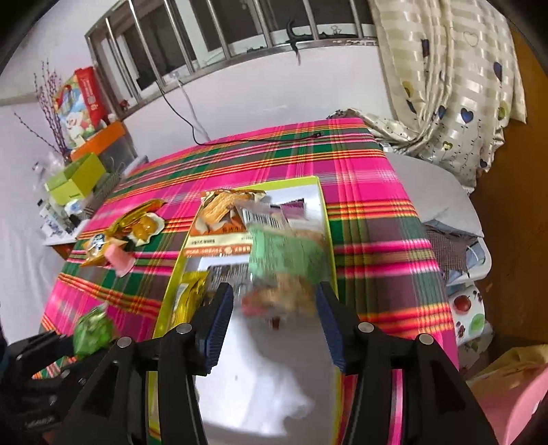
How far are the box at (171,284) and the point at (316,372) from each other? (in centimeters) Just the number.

15.7

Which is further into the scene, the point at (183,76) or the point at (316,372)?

point at (183,76)

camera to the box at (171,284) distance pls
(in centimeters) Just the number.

19.0

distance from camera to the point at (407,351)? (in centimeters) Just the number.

6.2

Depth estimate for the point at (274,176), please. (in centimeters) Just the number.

32.9

